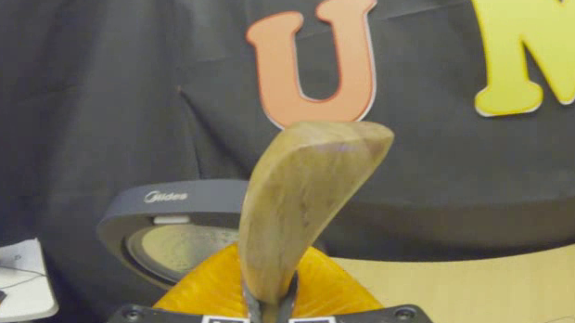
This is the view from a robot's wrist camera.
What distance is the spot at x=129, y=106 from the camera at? 80.7 cm
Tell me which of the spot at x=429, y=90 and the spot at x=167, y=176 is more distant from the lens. The spot at x=167, y=176
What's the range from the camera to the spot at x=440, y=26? 39.6 cm
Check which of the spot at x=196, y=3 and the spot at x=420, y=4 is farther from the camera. The spot at x=196, y=3
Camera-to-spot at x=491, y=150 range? 41.0 cm
